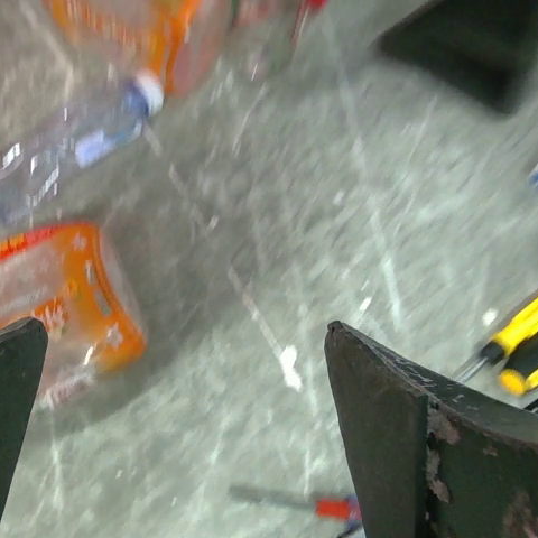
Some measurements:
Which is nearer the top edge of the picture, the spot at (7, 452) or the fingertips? The fingertips
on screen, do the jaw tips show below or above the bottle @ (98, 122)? Below
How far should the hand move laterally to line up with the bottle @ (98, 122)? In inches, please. left 3.1
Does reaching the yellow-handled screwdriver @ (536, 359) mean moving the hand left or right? right
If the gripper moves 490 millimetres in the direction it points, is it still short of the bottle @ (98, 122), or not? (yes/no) No
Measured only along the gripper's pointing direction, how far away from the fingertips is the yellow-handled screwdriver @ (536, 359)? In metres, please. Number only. 0.102
